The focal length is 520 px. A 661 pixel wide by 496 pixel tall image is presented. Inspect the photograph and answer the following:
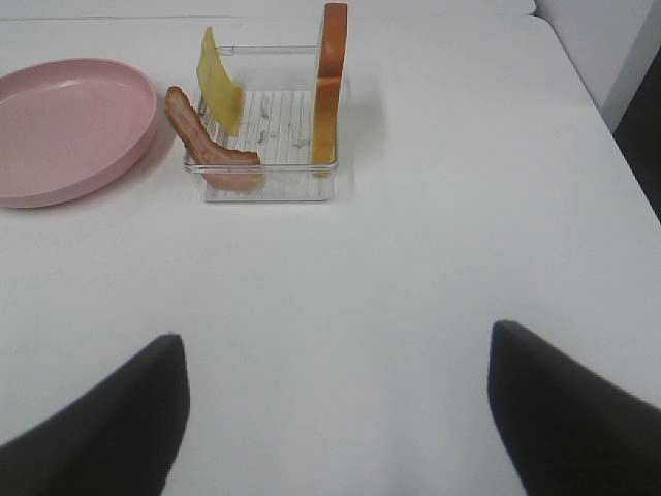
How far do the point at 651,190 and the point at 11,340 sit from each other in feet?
2.04

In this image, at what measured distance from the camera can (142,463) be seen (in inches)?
3.69

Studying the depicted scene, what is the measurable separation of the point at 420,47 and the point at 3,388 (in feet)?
1.80

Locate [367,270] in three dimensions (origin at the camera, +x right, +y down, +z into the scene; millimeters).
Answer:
(30, 34, 423)

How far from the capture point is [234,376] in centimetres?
36.5

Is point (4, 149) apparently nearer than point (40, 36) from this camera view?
Yes

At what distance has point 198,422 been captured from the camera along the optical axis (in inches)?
13.57

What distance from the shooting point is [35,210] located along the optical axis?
47.0cm

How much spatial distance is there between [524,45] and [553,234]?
0.30 m

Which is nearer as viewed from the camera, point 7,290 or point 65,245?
point 7,290

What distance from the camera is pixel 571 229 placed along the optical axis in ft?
1.47

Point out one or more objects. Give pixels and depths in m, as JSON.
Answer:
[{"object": "plate", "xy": [66, 124], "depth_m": 0.538}]

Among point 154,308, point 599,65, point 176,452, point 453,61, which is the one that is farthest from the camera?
point 453,61

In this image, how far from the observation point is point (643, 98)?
54.8 cm

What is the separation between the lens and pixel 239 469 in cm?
32.5

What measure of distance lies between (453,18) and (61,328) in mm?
582

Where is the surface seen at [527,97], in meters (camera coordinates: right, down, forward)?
(0.216, -0.144, 0.570)

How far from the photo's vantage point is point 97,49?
63.8 cm
